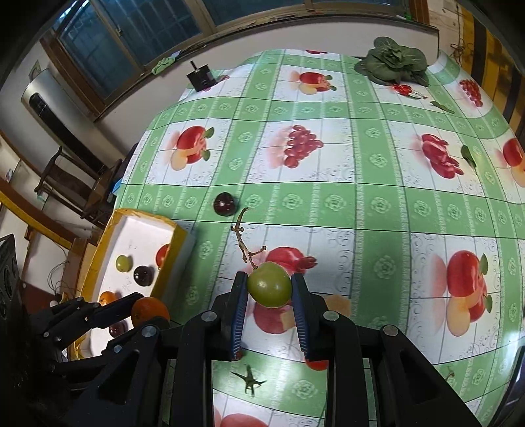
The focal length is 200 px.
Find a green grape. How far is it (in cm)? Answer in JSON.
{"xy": [268, 282], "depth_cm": 11.3}
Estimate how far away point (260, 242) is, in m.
0.221
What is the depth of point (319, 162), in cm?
24.5
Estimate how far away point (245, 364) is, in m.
0.164
